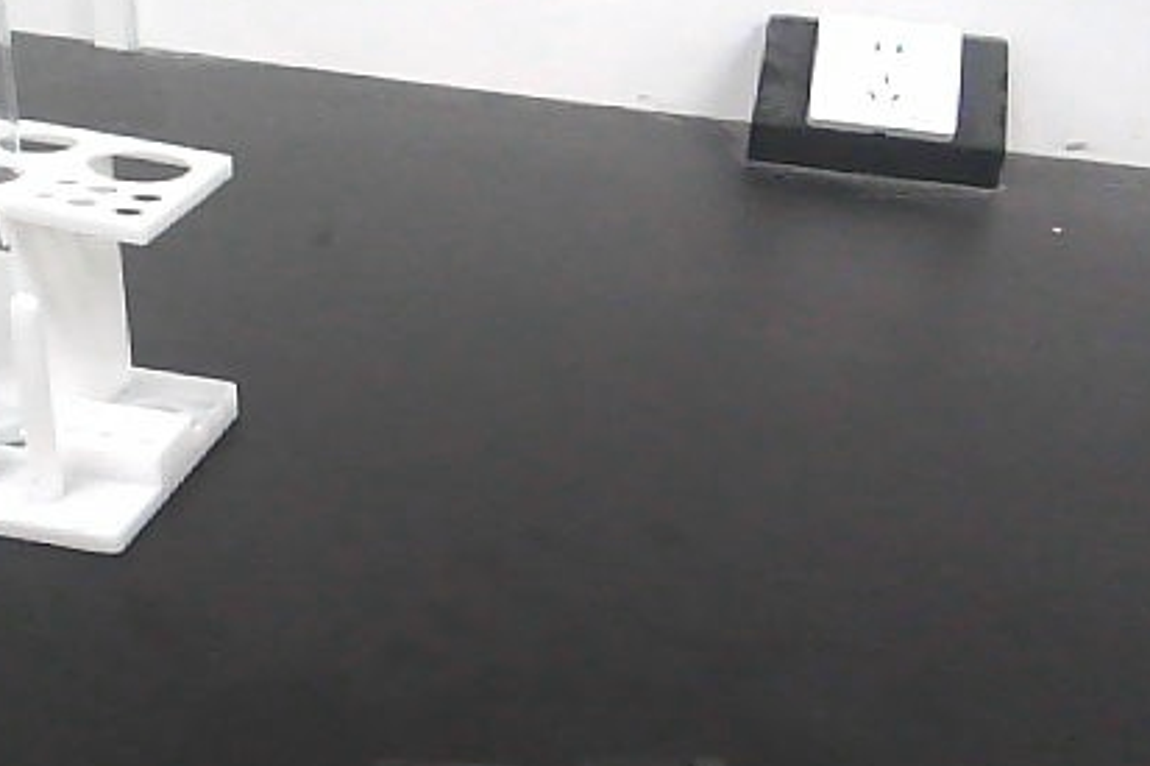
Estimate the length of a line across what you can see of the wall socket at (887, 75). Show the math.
Real span ≈ 8.6 cm
Edge pixels: (814, 68), (958, 83)
Span in pixels = √((958 − 814)² + (83 − 68)²) = 145 px
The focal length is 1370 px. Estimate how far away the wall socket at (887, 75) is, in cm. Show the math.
Depth = focal length × real span ÷ span in pixels = 1370 × 8.6 ÷ 145 = 81.3 cm
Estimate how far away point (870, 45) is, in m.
0.854
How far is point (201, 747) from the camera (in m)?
0.345
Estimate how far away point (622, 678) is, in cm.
38.4
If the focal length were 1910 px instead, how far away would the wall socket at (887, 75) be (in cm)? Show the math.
Depth = focal length × real span ÷ span in pixels = 1910 × 8.6 ÷ 145 = 113.3 cm
